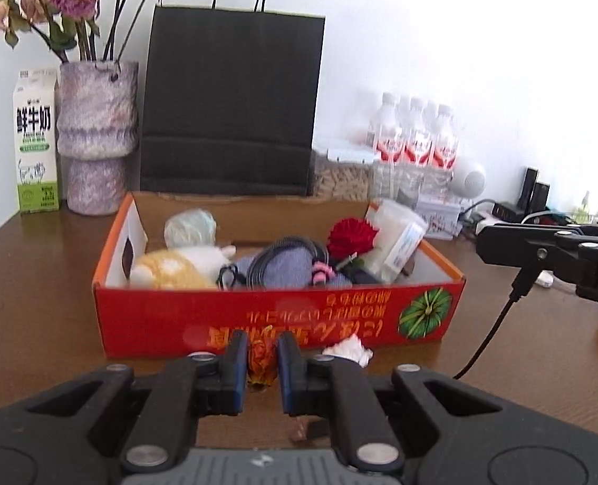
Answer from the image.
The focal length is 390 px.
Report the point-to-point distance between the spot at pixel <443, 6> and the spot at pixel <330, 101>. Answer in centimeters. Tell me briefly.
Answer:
31.5 cm or so.
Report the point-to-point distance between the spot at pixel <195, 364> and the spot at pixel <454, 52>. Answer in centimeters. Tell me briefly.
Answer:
78.5 cm or so.
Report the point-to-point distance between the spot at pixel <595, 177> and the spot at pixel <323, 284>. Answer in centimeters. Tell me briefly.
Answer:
100.6 cm or so.
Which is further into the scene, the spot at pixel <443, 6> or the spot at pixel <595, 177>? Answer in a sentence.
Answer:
The more distant is the spot at pixel <595, 177>.
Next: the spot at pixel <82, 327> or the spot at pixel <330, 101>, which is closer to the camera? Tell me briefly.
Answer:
Going with the spot at pixel <82, 327>.
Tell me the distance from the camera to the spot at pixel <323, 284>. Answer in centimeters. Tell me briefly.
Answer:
Maybe 37.1 cm.
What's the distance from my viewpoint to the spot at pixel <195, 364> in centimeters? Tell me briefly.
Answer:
Estimated at 9.7 cm.
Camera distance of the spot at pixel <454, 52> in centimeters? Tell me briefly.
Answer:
Somewhere near 67.5 cm.
